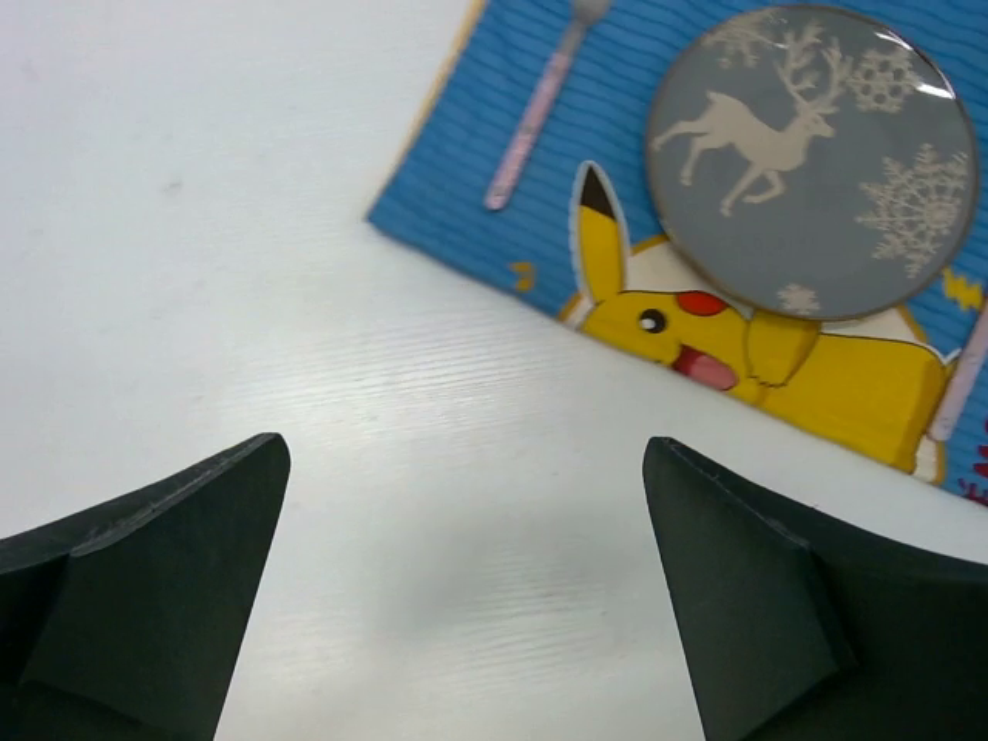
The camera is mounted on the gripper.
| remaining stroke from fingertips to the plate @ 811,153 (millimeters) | 286 |
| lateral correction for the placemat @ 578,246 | right |
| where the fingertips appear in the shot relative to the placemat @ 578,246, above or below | below |
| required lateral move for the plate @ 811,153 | right |
